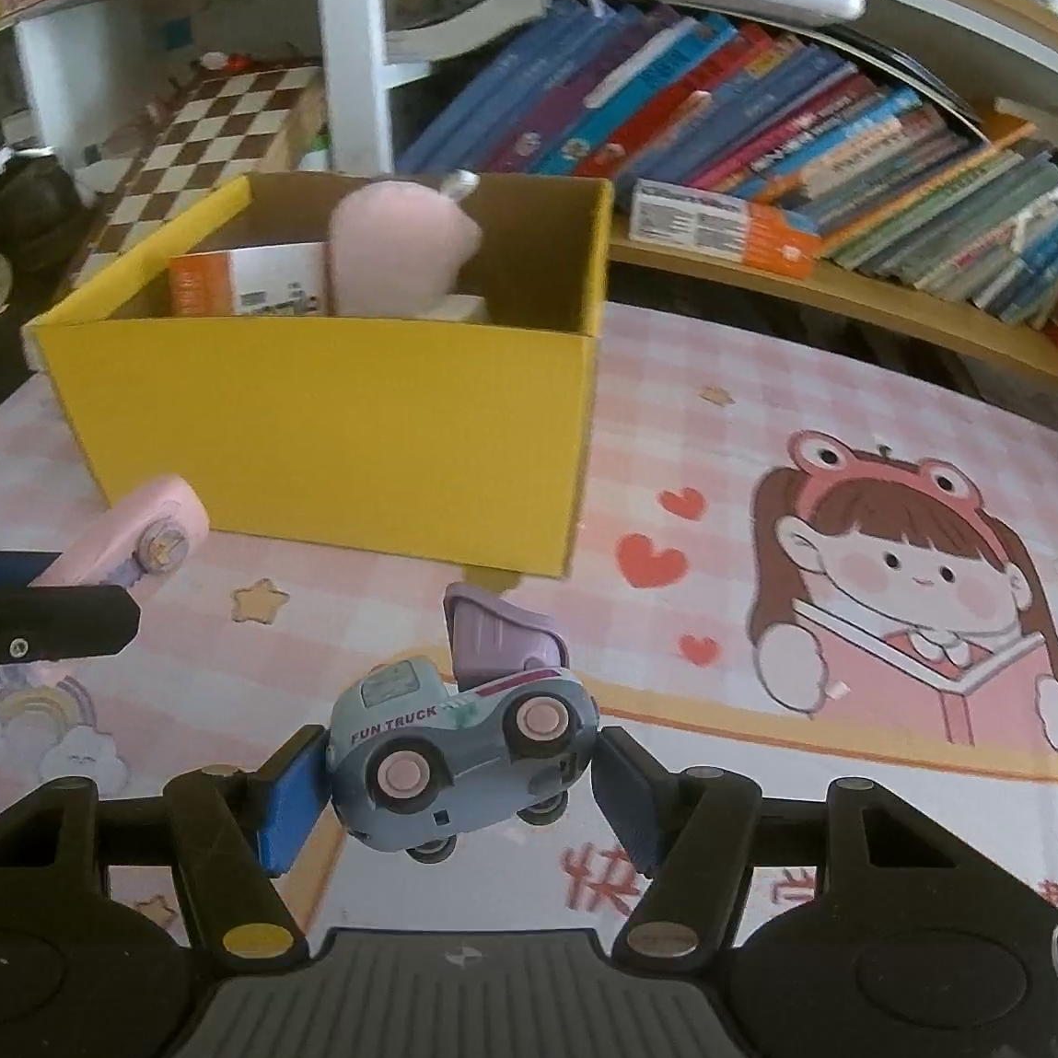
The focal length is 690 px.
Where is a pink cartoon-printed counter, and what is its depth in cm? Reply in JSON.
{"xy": [803, 406], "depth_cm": 39.6}
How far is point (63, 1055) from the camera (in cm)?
3.7
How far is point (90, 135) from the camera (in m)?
0.59
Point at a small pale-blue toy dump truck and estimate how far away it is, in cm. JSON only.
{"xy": [459, 750], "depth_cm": 12.1}
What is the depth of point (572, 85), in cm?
43.6
